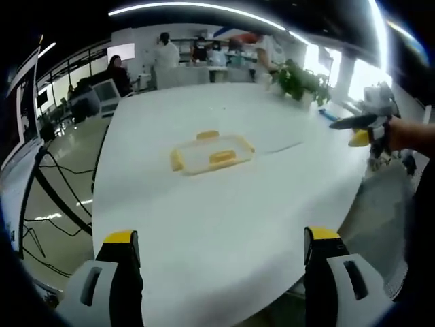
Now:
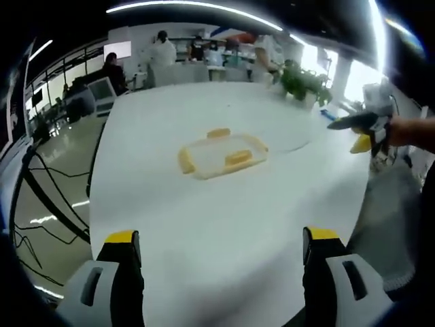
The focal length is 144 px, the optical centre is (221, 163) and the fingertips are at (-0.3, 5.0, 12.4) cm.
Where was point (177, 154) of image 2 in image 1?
[169, 154]
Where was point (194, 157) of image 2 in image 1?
[183, 157]
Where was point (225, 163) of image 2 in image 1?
[210, 162]
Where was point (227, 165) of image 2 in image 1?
[211, 163]
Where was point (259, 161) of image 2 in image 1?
[244, 160]
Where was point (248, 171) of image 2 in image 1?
[233, 169]
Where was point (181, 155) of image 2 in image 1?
[172, 155]
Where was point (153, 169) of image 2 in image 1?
[148, 167]
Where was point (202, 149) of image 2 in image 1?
[192, 150]
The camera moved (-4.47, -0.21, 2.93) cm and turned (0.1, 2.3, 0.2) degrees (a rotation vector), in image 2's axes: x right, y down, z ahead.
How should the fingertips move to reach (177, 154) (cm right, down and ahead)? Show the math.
In image 1: (169, 154)
Lens distortion: small
With the camera's turn undone = (169, 154) rotated by (-0.1, -2.3, -0.2) degrees = (162, 154)
Shift in x = 162 − 177 = -15 px
Pixels from centre = 162 − 221 = -59 px
Depth = (focal length × move right − pixels from centre × move ahead) ÷ shift = (144 × (-4.47) − (-59) × 2.93) ÷ (-15) = (-643.68 − (-172.87)) ÷ (-15) = -470.81 ÷ (-15) = 31.4 cm
Right of the camera ≈ -10.0 cm
Down from the camera ≈ -1.8 cm
Offset = (right, down, depth) − fingertips = (-10.0, -1.8, 31.4) − (-0.3, 5.0, 12.4) = (-9.7, -6.8, 19.0) cm
Is that point where the fingertips would close? no
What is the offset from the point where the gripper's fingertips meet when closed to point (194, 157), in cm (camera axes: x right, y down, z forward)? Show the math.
In image 1: (183, 157)
Lens distortion: small
With the camera's turn undone = (183, 157) rotated by (-0.1, -2.3, -0.2) degrees = (177, 157)
Shift in x = 177 − 194 = -17 px
Pixels from centre = 177 − 221 = -44 px
Depth = (focal length × move right − pixels from centre × move ahead) ÷ shift = (144 × (-4.47) − (-44) × 2.93) ÷ (-17) = (-643.68 − (-128.92)) ÷ (-17) = -514.76 ÷ (-17) = 30.3 cm
Right of the camera ≈ -5.8 cm
Down from the camera ≈ -1.1 cm
Offset = (right, down, depth) − fingertips = (-5.8, -1.1, 30.3) − (-0.3, 5.0, 12.4) = (-5.5, -6.1, 17.9) cm
Is that point where the fingertips would close? no
